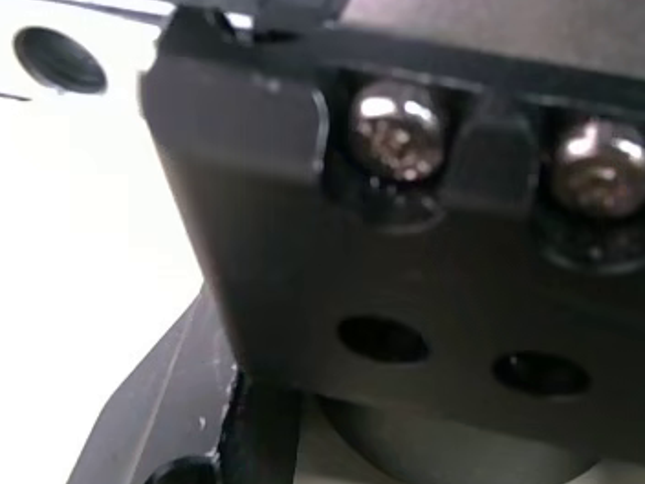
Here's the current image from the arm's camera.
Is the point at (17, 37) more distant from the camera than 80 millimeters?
No.
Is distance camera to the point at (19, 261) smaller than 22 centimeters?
Yes.
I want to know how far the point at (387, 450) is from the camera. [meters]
Its depth is about 0.084 meters.
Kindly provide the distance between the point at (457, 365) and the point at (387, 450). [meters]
approx 0.033 meters
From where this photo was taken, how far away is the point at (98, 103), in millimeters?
It's about 59 millimeters away.
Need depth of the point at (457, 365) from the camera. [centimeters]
The depth is 5.5 centimeters.
